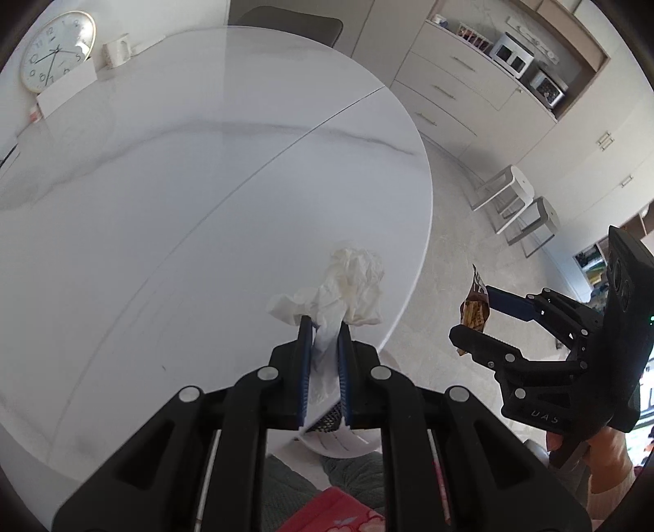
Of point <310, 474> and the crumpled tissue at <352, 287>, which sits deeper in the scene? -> point <310, 474>
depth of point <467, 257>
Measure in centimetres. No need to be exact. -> 138 cm
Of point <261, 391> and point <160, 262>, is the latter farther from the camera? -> yes
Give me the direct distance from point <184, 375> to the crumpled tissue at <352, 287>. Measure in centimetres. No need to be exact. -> 18 cm
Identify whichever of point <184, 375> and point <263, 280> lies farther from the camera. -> point <263, 280>
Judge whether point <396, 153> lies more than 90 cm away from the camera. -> no
